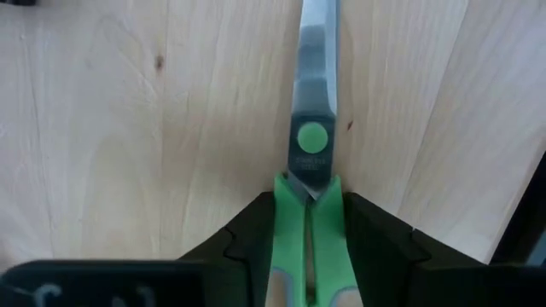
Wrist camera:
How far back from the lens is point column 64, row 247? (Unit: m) 0.105 meters
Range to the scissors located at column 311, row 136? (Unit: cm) 8.4 centimeters
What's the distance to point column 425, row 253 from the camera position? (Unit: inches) 2.4 inches
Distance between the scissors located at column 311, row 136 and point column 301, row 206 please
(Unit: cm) 2.3 centimeters
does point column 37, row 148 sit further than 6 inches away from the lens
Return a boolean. False
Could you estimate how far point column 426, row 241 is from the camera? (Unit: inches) 2.6 inches
